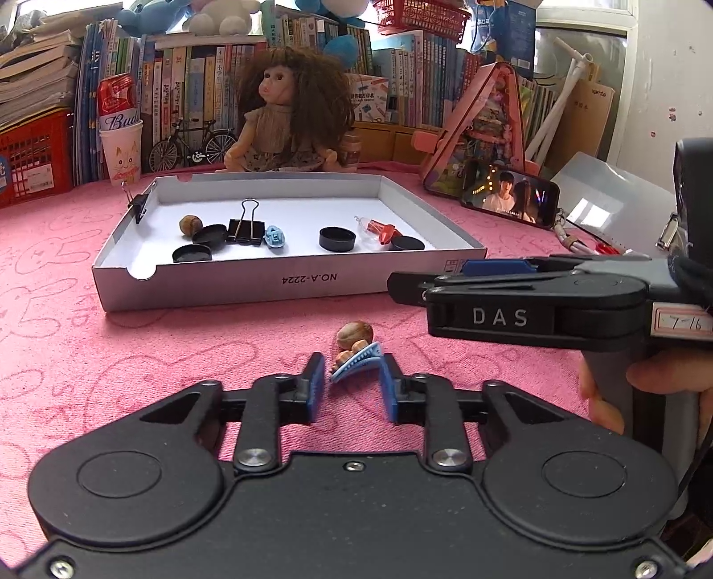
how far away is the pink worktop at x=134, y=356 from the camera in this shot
Looking through the camera, the pink worktop at x=134, y=356 is about 15.7 centimeters away.
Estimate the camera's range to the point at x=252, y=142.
The point at x=252, y=142 sits 48.5 centimeters from the camera.
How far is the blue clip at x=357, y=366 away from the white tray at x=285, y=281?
A straight line from the blue clip at x=357, y=366 to the white tray at x=285, y=281 would be 8.2 centimeters long.
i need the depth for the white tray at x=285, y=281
The picture puts the white tray at x=285, y=281 at a depth of 21.4 centimeters.
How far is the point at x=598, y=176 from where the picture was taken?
From the viewpoint of this photo, the point at x=598, y=176 is 56.5 centimeters away.
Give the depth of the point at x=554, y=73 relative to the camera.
The point at x=554, y=73 lies at roughly 73.9 centimeters from the camera.
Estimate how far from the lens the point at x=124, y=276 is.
The point at x=124, y=276 appears at a camera distance of 17.1 centimeters.
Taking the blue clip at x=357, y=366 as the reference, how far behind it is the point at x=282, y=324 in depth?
The depth of the point at x=282, y=324 minus the depth of the blue clip at x=357, y=366 comes out to 4.3 centimeters.
